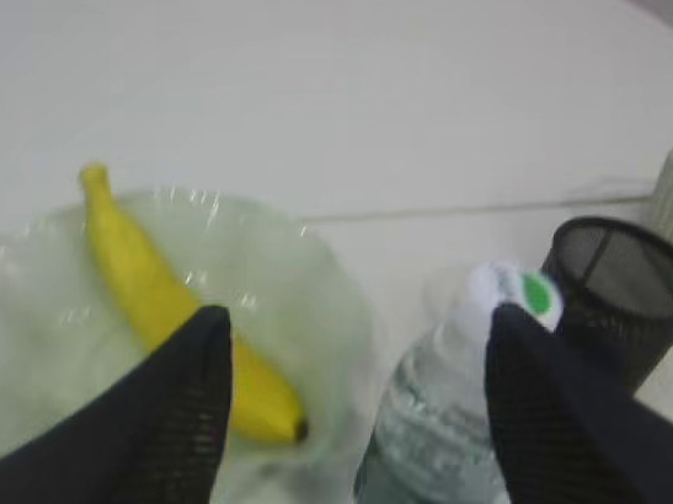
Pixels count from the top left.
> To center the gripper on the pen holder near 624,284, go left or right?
right
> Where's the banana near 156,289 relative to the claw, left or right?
left
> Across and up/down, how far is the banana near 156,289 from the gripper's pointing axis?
left by 11.7 centimetres, down by 11.3 centimetres
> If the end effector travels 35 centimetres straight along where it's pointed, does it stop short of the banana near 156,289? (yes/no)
no
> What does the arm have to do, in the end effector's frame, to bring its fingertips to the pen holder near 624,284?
right by 16.5 centimetres, down by 11.5 centimetres, forward by 22.6 centimetres
